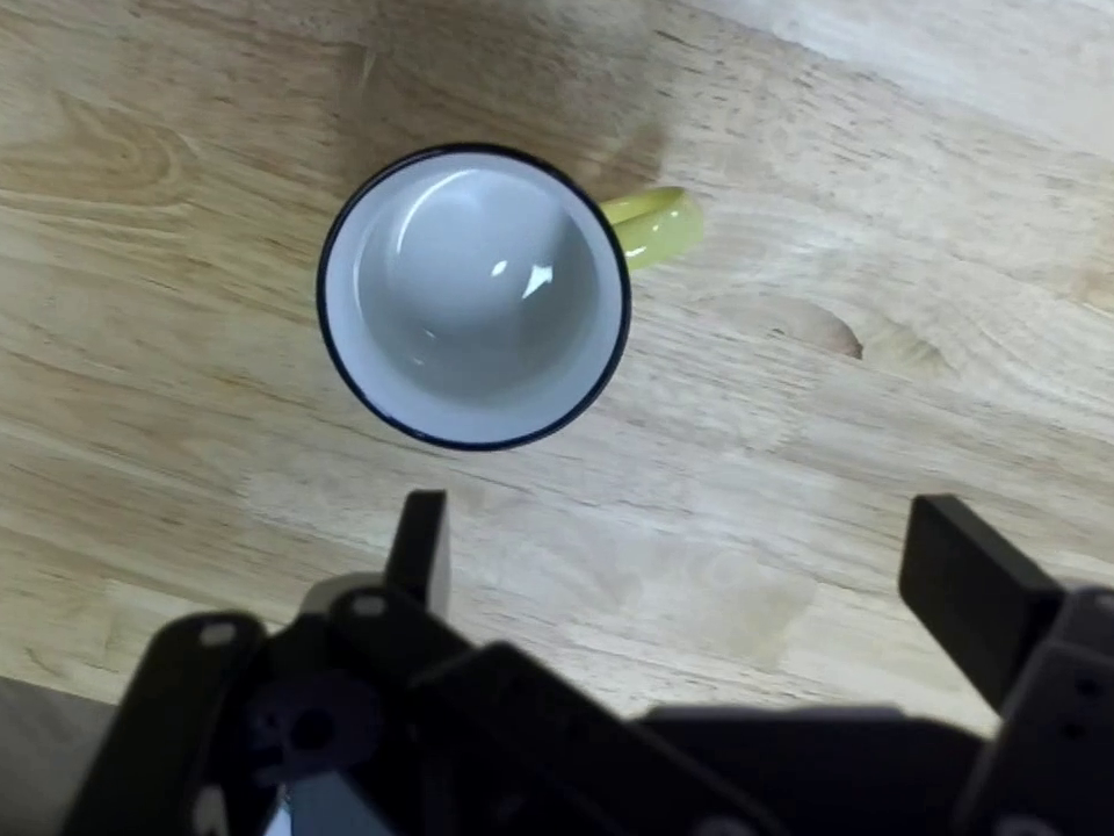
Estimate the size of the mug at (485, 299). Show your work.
True size ≈ 9.5 cm
Endpoints: (321, 260), (627, 333)
Size in the image = √((627 - 321)² + (333 - 260)²) = 315 px
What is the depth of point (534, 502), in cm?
37.8
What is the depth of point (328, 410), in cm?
36.4
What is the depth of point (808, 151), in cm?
32.6
